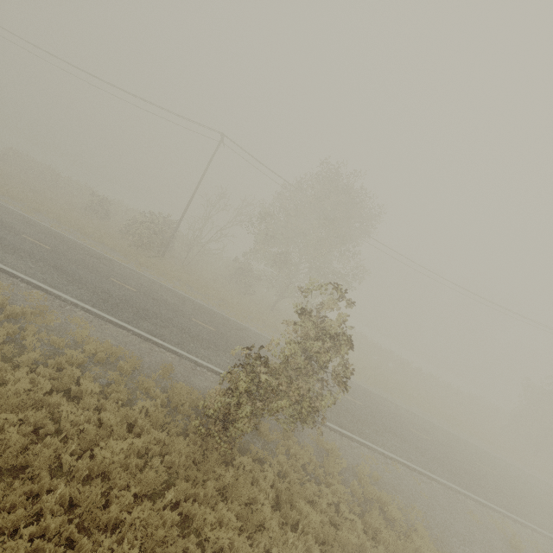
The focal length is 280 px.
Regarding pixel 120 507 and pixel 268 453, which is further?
pixel 268 453

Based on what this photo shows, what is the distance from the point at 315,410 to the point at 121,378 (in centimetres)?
630

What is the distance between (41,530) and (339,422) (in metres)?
11.7

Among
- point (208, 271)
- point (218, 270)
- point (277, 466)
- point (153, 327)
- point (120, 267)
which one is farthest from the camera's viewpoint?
point (218, 270)

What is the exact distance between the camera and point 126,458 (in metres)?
6.84

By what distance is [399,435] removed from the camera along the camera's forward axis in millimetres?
15555

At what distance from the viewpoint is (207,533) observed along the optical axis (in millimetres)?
6098

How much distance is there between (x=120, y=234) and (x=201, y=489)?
926 inches

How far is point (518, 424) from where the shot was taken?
28.8m

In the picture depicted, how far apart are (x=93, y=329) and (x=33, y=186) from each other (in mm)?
21584

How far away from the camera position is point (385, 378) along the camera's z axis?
25.3m

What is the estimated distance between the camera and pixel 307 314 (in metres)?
9.19

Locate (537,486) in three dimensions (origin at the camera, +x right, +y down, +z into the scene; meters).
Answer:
(18.00, 14.54, 19.11)

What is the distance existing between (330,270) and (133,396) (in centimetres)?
1837

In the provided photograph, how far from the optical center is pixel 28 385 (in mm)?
7168

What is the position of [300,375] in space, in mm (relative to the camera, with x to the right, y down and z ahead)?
(811, 3377, 9438)

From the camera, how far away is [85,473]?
6.11 metres

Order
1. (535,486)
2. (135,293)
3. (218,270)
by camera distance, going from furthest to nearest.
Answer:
(218,270)
(535,486)
(135,293)

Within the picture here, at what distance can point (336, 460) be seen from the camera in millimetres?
10625

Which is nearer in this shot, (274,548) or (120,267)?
(274,548)

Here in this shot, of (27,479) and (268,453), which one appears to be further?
(268,453)
